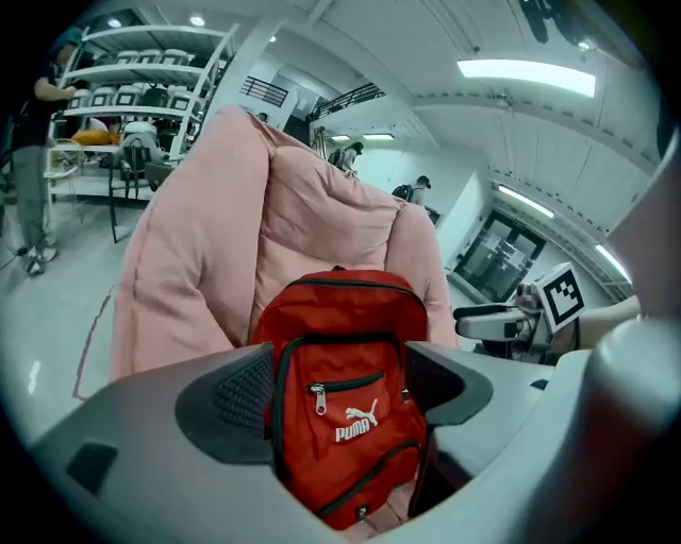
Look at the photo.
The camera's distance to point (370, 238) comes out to 0.4m.
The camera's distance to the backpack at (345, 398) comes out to 0.2m.
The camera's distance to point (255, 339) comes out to 0.2m.
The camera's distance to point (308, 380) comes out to 0.2m.
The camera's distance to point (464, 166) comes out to 2.4m.
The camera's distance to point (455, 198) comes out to 2.6m.
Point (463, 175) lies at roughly 2.5m from the camera.
